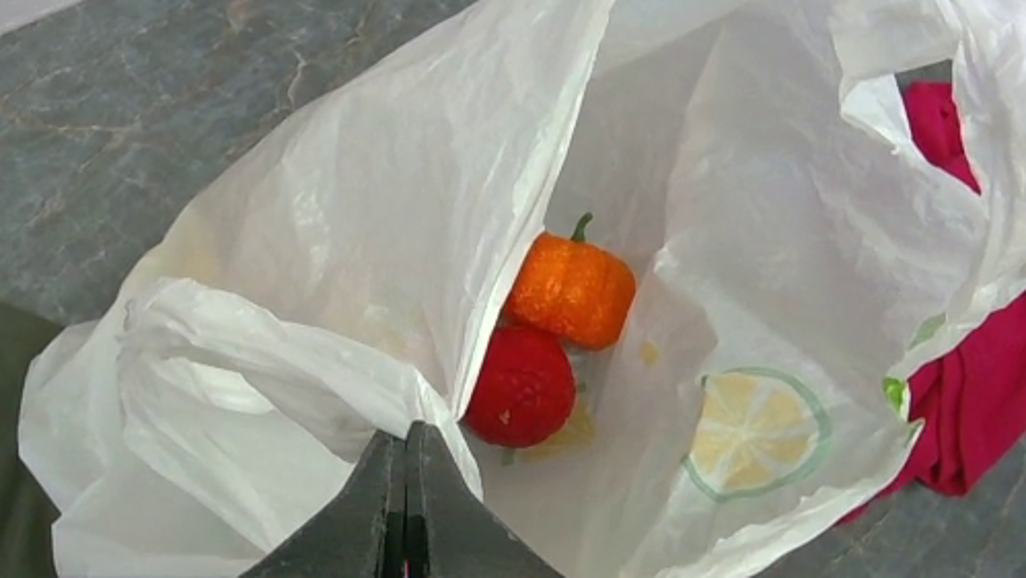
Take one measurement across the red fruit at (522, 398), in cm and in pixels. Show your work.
True span ≈ 6.3 cm
Edge pixels: (508, 446), (543, 332)
Span in pixels = √((543 − 508)² + (446 − 332)²) = 119 px
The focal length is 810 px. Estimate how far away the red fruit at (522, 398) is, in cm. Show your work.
Distance = focal length × true span / span in pixels = 810 × 6.3 / 119 = 42.9 cm
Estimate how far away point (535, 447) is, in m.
0.441
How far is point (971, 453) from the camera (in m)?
0.511
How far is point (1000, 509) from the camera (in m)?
0.513
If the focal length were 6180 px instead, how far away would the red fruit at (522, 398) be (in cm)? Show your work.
Distance = focal length × true span / span in pixels = 6180 × 6.3 / 119 = 327.2 cm
